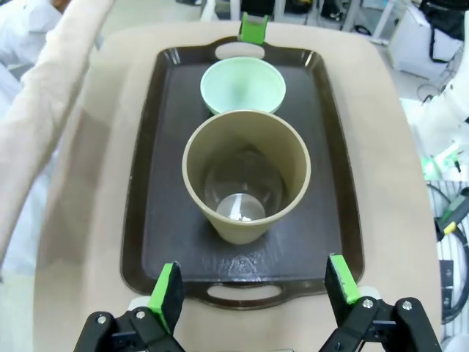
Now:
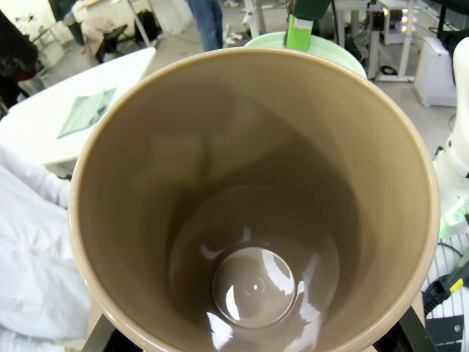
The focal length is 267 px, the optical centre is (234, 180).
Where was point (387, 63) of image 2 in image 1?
[362, 23]
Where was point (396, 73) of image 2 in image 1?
[370, 34]
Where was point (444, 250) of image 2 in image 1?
[433, 193]
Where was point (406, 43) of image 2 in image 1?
[386, 9]
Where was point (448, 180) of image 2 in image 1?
[445, 122]
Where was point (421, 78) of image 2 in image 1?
[396, 43]
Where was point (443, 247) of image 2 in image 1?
[432, 190]
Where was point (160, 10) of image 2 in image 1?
out of view
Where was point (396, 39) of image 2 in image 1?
[374, 4]
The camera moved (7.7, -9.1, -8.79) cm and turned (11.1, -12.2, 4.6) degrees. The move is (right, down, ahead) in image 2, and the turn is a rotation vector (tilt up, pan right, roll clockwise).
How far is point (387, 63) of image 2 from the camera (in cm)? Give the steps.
In image 1: (362, 23)
Lens distortion: too large to triangulate
Estimated depth: about 198.4 cm
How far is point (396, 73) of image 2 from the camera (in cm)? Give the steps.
In image 1: (370, 34)
Lens distortion: too large to triangulate
Estimated depth: about 189.7 cm
